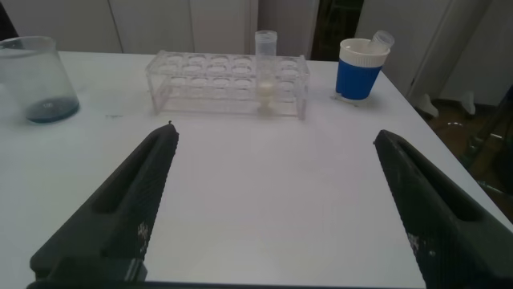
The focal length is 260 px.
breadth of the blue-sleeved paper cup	0.066 m.
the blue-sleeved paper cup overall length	0.106 m.
